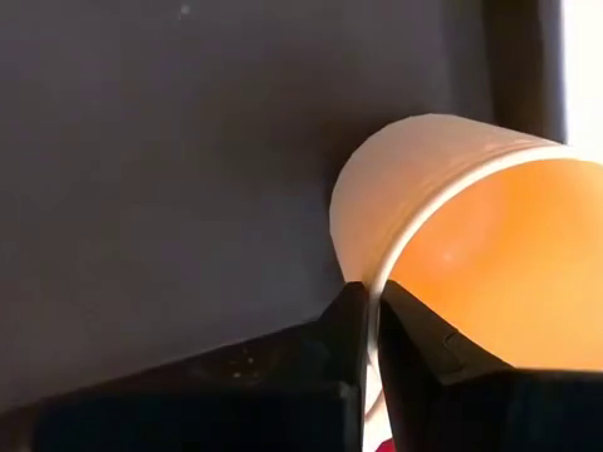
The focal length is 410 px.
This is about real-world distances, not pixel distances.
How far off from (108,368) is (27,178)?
100 millimetres

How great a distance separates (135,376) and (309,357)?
0.183m

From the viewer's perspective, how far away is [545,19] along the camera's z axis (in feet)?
0.541

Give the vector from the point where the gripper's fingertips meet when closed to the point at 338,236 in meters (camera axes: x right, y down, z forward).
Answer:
(-0.003, -0.015, 0.051)

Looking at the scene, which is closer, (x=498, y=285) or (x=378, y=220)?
(x=378, y=220)

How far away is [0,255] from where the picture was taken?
19.0 cm

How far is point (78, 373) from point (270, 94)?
0.169 metres

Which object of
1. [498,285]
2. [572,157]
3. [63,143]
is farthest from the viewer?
[63,143]

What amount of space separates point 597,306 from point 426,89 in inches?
4.17

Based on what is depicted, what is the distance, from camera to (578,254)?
127 millimetres

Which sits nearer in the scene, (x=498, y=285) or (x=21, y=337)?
(x=498, y=285)

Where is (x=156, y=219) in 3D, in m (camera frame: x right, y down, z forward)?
(-0.065, -0.003, 0.187)

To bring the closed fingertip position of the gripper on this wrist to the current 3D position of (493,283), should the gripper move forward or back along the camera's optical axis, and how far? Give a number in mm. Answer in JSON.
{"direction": "forward", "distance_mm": 47}

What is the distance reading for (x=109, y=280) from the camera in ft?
0.644

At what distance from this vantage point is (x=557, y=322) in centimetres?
12.9

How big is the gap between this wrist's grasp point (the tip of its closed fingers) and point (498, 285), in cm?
7.4

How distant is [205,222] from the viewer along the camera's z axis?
0.189 meters

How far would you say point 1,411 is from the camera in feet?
0.713

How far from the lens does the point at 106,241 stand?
19.0cm

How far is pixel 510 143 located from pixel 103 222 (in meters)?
0.167

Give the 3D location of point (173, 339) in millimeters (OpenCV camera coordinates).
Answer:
(-64, 57, 209)

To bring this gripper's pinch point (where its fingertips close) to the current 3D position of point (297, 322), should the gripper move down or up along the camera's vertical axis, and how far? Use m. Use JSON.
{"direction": "down", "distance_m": 0.031}

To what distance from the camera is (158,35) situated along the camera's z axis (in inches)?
6.40

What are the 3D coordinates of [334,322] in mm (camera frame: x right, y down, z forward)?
(6, 18, 77)

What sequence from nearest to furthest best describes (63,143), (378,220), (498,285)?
(378,220) < (498,285) < (63,143)

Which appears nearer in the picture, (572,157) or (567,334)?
(572,157)

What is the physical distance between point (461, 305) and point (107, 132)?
6.33 inches
